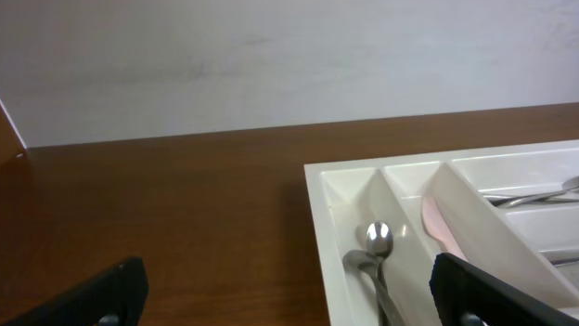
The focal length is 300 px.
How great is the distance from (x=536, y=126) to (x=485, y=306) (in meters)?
0.629

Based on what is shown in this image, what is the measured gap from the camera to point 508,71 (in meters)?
0.586

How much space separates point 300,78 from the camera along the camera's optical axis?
0.581m

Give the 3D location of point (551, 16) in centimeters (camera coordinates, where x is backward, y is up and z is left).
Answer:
(-54.2, 26.7, -47.8)

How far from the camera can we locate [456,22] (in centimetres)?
54.2

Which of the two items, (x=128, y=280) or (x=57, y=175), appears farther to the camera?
(x=57, y=175)

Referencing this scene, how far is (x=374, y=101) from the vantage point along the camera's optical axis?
1.990 ft

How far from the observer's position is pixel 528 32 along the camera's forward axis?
552 mm

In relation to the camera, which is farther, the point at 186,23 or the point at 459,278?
the point at 186,23

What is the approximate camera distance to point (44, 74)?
55.8 cm

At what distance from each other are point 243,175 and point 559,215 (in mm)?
404

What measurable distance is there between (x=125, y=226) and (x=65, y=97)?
1.173ft

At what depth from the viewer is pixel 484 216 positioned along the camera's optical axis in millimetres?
294

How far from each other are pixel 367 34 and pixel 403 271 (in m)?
0.431

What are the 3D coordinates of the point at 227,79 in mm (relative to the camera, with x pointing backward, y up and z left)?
(-577, 160, 118)

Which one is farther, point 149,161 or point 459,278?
point 149,161

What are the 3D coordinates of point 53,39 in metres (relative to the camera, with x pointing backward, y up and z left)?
(-0.532, 0.219, 0.418)

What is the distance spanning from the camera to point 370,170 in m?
0.372

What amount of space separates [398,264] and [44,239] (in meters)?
0.424

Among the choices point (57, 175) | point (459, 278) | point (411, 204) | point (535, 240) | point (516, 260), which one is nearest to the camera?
point (459, 278)

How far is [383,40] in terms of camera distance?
55.3 cm

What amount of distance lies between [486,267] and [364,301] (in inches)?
4.84

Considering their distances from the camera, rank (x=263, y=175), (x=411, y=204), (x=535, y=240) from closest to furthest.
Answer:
1. (x=535, y=240)
2. (x=411, y=204)
3. (x=263, y=175)
